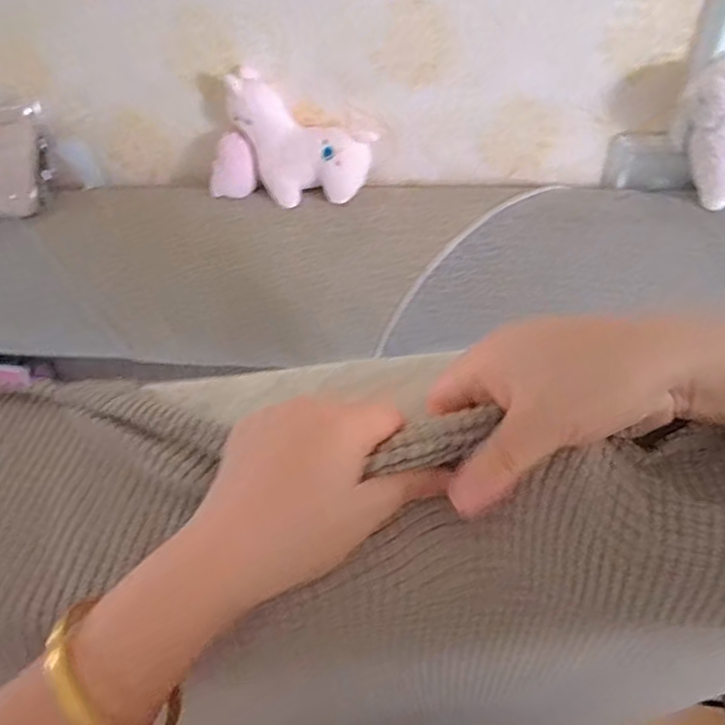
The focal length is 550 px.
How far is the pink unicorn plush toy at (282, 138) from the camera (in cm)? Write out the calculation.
Edges: (218, 141), (370, 166)
Actual size ≈ 27.9 cm
Size in pixels = √((370 - 218)² + (166 - 141)²) = 154 px
Distance from the camera = focal length × actual size / size in pixels = 550 × 27.9 / 154 = 99.6 cm
